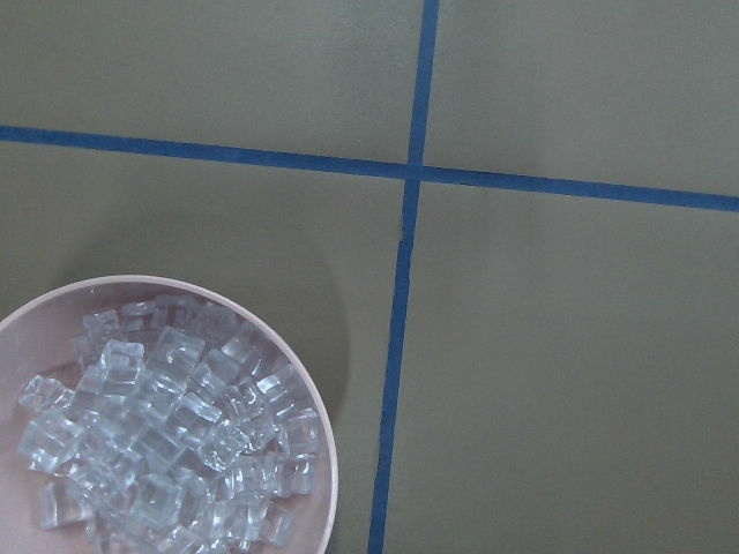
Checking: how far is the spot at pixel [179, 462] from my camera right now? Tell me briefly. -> The camera is 30.7cm from the spot at pixel [179, 462].
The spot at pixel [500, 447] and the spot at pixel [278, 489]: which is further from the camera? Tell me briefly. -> It's the spot at pixel [500, 447].
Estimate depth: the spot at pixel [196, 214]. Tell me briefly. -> Depth: 35.5cm.
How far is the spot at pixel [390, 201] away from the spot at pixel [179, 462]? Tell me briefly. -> Straight line: 20.5cm.
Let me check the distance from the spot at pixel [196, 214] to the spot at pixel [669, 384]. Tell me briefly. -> Close to 33.7cm.
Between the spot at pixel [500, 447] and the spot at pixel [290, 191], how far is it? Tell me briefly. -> About 22.3cm apart.
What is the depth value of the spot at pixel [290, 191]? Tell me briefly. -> Looks like 35.5cm.
